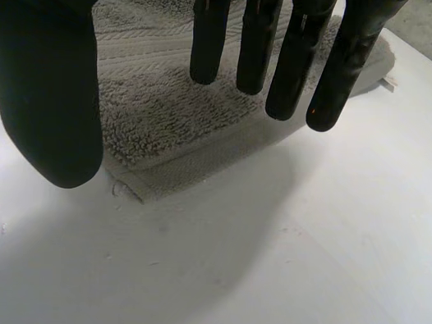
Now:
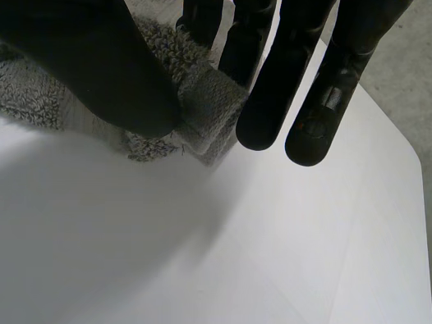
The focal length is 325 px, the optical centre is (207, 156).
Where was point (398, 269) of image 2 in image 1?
out of view
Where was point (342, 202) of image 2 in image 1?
out of view
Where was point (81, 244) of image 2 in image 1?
out of view
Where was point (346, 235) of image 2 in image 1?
out of view
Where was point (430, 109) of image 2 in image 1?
out of view
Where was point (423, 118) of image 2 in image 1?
out of view
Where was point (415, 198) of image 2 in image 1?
out of view
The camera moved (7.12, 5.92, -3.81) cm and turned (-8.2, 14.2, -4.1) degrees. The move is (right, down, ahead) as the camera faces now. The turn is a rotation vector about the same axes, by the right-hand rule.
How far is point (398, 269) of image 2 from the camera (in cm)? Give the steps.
Same point in image 1: out of view, so can't triangulate
Depth ≈ 32.5 cm
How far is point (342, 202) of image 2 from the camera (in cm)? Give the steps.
Same point in image 1: out of view, so can't triangulate
Depth ≈ 31.2 cm
